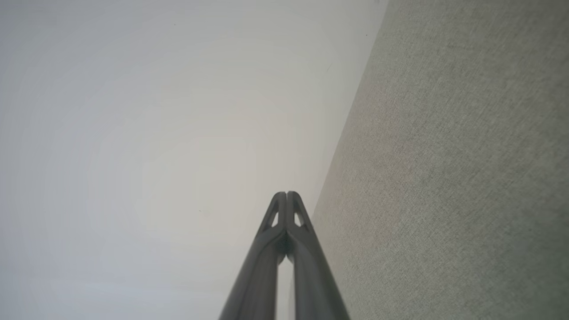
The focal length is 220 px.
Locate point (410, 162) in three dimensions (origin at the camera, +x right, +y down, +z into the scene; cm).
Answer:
(10.4, -1.1, 18.2)

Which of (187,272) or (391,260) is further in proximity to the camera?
(187,272)

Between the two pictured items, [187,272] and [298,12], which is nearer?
[298,12]

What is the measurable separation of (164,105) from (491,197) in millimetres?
627

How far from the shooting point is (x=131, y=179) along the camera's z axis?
24.79 inches

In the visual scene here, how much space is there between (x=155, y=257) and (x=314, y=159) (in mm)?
651

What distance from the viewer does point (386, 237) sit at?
20.1 cm

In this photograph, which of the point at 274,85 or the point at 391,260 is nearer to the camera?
the point at 391,260

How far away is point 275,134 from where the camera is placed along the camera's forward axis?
608 mm

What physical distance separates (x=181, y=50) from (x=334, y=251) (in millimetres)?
531

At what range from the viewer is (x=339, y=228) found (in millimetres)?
306

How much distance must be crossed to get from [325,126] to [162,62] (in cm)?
42.4

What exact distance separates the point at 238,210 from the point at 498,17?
2.234ft

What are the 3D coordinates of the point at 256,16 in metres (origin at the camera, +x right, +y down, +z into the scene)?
(-0.061, -0.345, 0.473)

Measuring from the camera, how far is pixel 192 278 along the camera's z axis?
827mm

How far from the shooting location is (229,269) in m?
0.83

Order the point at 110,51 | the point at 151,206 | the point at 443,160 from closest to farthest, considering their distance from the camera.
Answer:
the point at 443,160
the point at 110,51
the point at 151,206

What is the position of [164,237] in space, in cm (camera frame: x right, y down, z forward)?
(-40.2, 20.6, 73.1)

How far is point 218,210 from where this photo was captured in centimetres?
70.2

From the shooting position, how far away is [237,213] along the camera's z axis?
715 mm

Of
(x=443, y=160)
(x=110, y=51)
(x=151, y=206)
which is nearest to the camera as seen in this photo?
(x=443, y=160)

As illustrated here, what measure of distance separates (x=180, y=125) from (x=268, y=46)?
11.65 inches

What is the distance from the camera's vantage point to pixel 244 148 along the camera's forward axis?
0.62m
